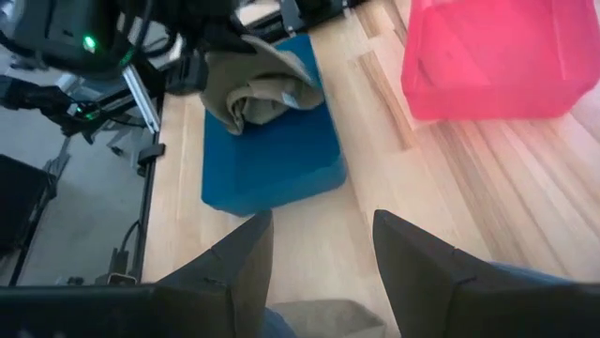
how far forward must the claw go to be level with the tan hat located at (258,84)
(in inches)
14.3
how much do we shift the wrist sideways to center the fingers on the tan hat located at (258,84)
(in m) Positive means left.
0.068
